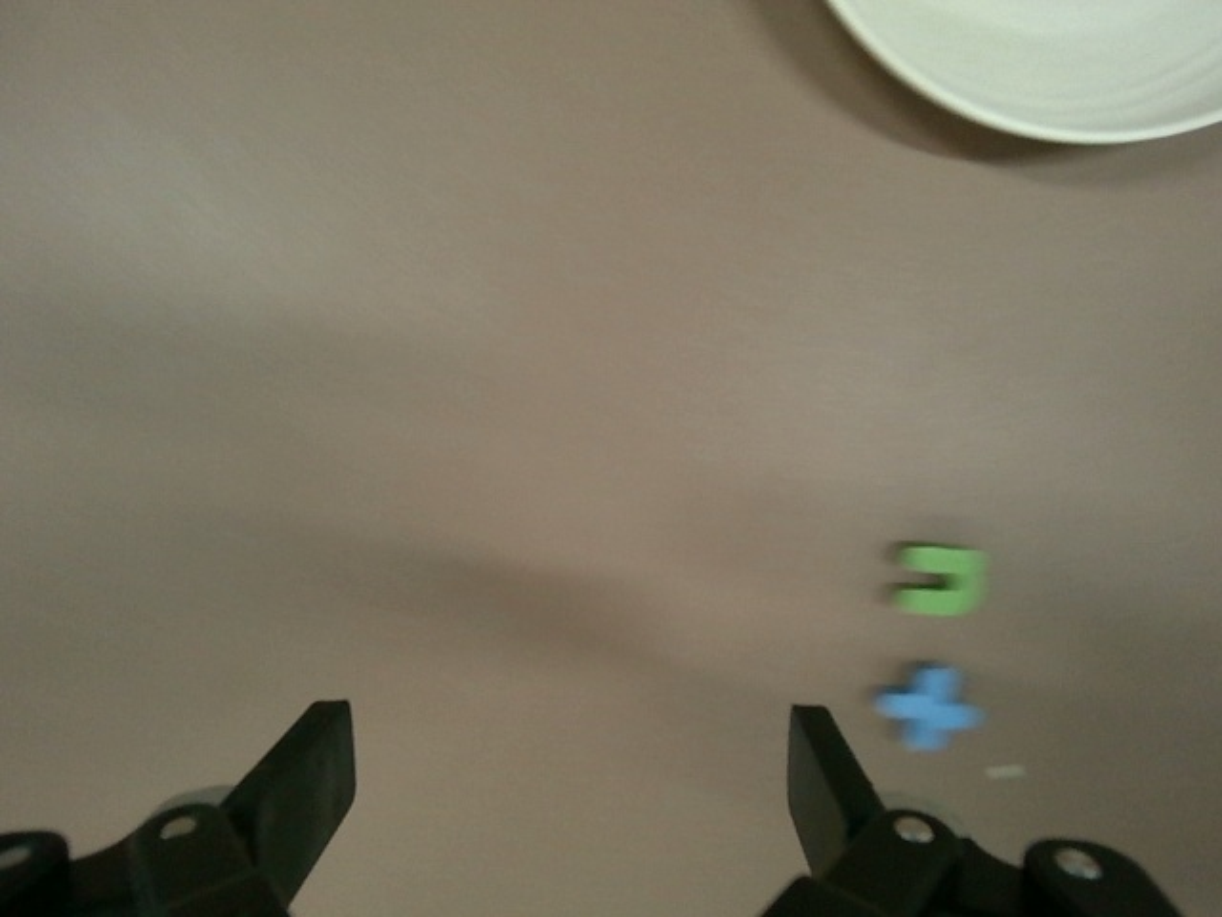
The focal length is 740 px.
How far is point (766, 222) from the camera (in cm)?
23.6
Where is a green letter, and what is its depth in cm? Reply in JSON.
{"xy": [948, 577], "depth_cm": 24.9}
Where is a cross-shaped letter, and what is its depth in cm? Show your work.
Pixel: (928, 705)
Edge pixels: (898, 727), (961, 687)
Apparent size = √((961 − 898)² + (727 − 687)²) = 75 px
Actual size ≈ 2.6 cm
Depth = focal length × actual size ÷ apparent size = 740 × 2.6 ÷ 75 = 25.7 cm
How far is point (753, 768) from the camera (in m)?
0.257
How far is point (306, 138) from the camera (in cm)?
23.2
